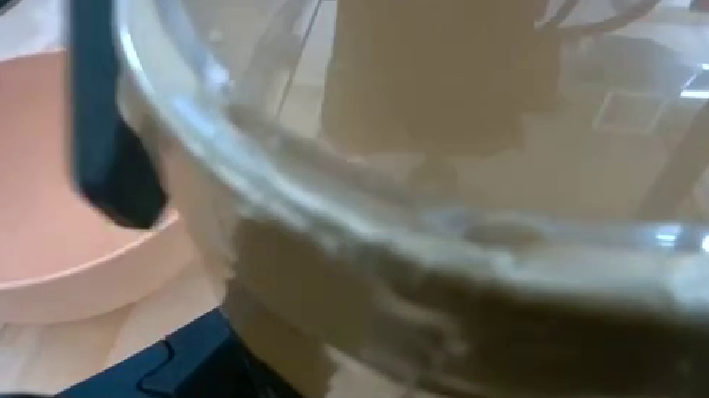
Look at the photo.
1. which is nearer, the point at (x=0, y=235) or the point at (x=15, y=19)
point at (x=0, y=235)
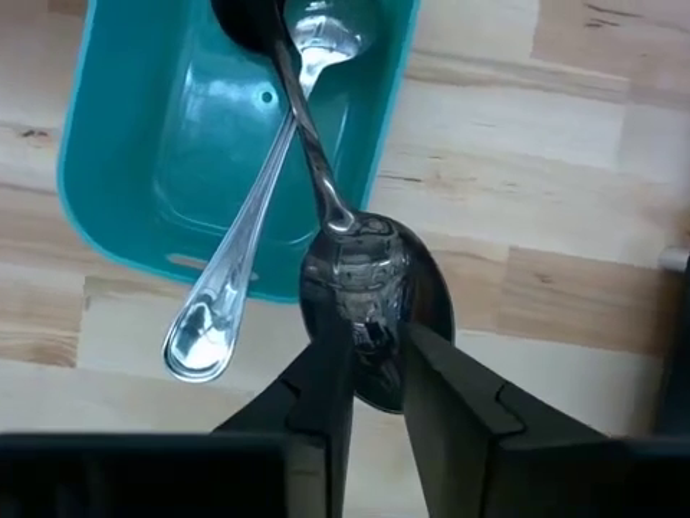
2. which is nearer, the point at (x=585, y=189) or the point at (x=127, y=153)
point at (x=127, y=153)
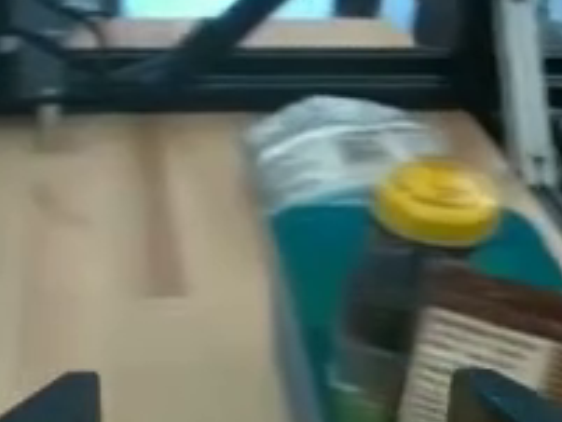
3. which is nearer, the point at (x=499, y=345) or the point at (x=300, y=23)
point at (x=499, y=345)
